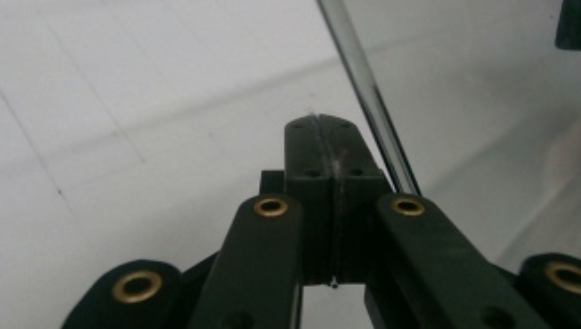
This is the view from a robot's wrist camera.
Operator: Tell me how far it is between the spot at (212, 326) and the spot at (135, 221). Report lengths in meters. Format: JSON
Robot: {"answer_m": 0.100}
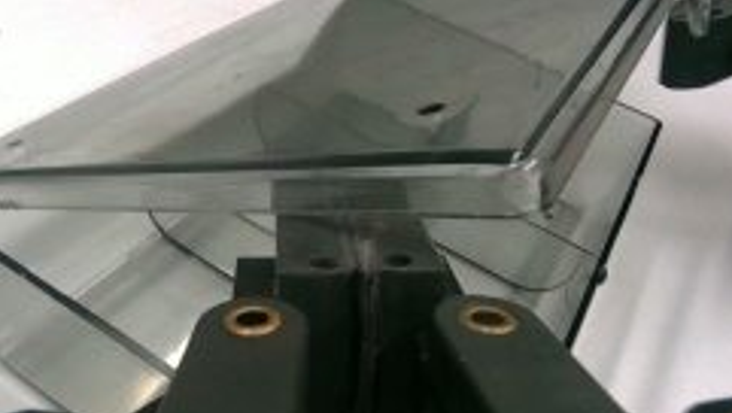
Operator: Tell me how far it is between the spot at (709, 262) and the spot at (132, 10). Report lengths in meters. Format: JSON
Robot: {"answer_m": 0.266}
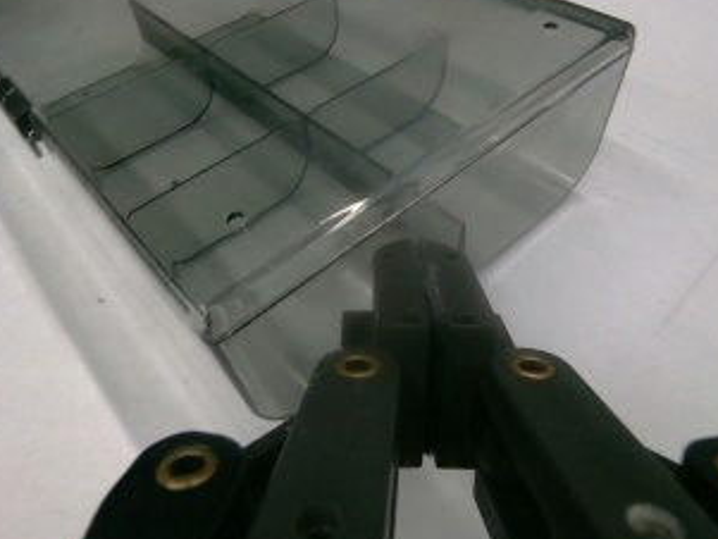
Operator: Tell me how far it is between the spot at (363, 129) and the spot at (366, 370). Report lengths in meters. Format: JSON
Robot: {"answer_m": 0.120}
